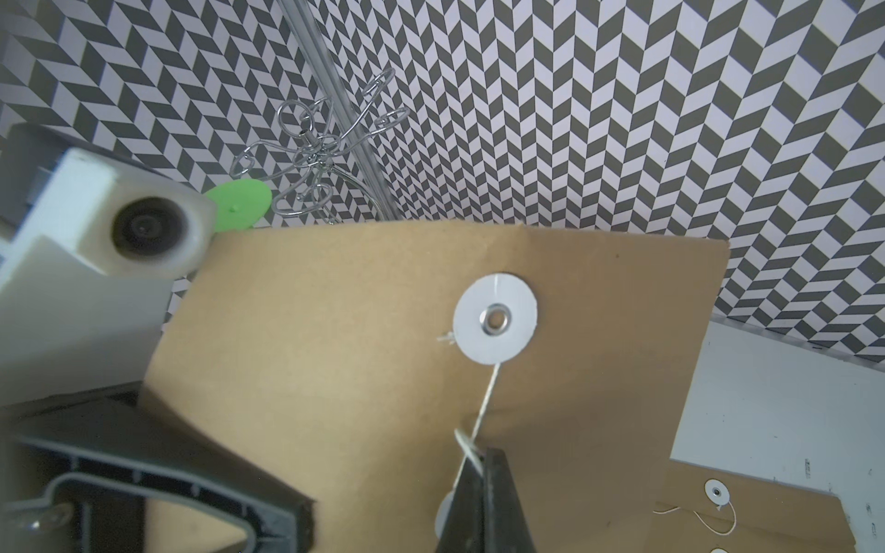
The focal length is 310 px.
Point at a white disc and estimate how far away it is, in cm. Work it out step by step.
Location: (496, 312)
Edges: (462, 351), (528, 286)
Span in the image = √((528 − 462)² + (351 − 286)²) = 93 px
Actual span ≈ 2.3 cm
Distance = focal length × actual span ÷ span in the image = 310 × 2.3 ÷ 93 = 7.7 cm
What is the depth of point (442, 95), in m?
0.493
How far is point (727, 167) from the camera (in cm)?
34.4
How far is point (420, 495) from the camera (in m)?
0.088
